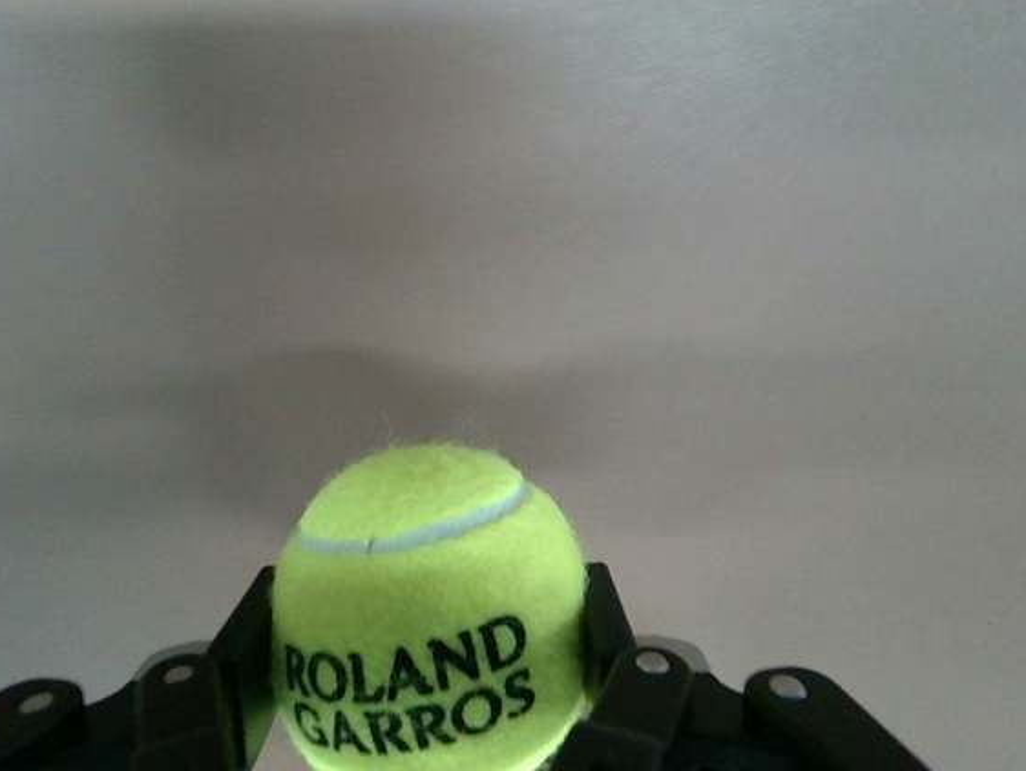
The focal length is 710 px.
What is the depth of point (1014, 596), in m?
0.241
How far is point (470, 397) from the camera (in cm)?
20.7
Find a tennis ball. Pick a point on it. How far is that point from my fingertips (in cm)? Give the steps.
Where the fingertips would meet: at (434, 592), depth: about 16.4 cm
Tennis ball: at (429, 578), depth: about 11.7 cm
Ahead = object depth - fingertip depth = 11.7 - 16.4 = -4.7 cm
Right of the fingertips: about 0.2 cm
Down from the fingertips: about -1.9 cm
Distance = sqrt(ahead^2 + right^2 + down^2) = sqrt((-4.7)^2 + 0.2^2 + (-1.9)^2) = 5.1 cm
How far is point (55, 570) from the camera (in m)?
0.225
